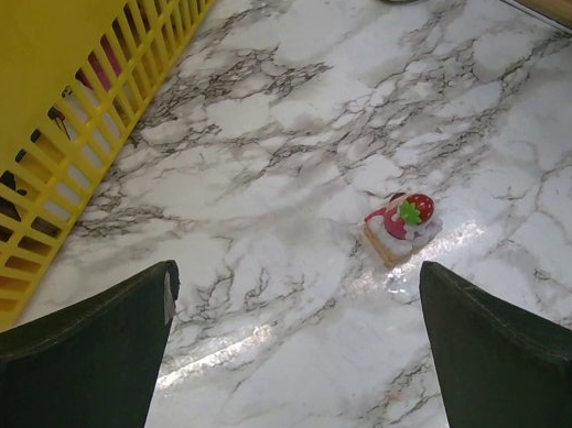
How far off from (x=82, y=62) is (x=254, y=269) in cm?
18.4

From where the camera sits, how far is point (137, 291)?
121 mm

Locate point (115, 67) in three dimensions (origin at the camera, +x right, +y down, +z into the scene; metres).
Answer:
(-0.123, -0.106, 0.319)

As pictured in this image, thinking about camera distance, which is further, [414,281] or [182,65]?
[182,65]

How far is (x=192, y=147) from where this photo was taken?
0.384 meters

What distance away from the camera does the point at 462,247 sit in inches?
13.58

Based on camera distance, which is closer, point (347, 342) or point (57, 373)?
point (57, 373)

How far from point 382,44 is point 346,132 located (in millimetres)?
109

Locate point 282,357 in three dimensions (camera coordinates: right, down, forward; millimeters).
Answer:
(-2, 106, 318)

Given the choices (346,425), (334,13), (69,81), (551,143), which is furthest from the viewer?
(334,13)

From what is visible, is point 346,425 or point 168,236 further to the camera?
point 168,236

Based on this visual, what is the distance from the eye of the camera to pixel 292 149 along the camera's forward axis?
1.252 ft

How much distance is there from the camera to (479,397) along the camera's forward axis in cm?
9.4

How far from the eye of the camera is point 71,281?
343 mm

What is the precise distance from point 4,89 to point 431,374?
321mm

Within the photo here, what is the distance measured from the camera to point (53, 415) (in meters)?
0.083

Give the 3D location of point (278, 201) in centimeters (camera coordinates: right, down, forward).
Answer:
(-0.6, -1.0, 36.4)

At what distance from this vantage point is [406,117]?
1.283ft

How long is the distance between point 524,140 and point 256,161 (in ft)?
0.801

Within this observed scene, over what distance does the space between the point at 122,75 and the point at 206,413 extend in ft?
0.832

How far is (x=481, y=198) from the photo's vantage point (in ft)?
1.181

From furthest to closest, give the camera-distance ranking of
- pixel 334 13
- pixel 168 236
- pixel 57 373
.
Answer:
1. pixel 334 13
2. pixel 168 236
3. pixel 57 373

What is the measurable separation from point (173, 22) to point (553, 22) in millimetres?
377
